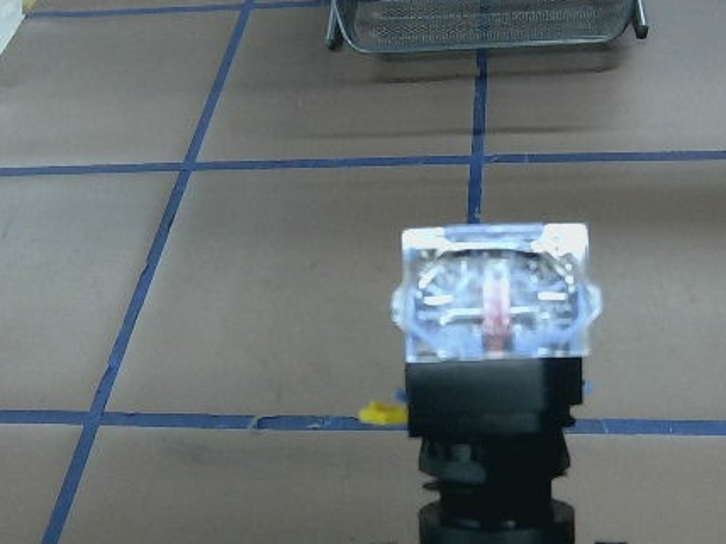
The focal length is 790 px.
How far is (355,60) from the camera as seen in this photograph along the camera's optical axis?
728mm

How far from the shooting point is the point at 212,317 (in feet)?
1.827

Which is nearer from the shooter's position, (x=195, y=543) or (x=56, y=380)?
(x=195, y=543)

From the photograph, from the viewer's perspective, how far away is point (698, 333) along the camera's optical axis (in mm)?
488

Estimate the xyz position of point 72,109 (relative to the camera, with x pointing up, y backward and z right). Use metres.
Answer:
(0.145, -0.739, -0.259)

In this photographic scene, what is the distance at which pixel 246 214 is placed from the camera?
0.619 meters

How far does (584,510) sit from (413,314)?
0.337 meters

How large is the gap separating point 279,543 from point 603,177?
353mm

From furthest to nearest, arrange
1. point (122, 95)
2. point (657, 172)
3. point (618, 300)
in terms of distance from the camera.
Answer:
point (122, 95) → point (657, 172) → point (618, 300)

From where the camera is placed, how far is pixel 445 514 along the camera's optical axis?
0.137m

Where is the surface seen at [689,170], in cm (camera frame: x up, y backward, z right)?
(7.7, -58.0, 24.7)

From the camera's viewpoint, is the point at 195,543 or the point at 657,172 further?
the point at 657,172

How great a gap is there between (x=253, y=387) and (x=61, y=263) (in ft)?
0.658

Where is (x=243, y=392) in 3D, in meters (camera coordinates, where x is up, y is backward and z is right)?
(-0.078, -0.513, -0.077)

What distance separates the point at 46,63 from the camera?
794 millimetres

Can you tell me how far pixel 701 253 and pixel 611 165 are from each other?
10.6cm

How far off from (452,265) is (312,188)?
0.498m

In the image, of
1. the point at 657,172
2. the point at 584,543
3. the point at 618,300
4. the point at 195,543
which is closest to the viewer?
the point at 584,543

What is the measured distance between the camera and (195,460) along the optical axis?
48.6cm

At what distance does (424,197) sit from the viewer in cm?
60.3

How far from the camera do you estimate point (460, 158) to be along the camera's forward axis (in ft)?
2.051

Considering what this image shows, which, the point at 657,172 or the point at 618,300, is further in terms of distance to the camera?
the point at 657,172

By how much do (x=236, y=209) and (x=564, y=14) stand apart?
1.136 feet
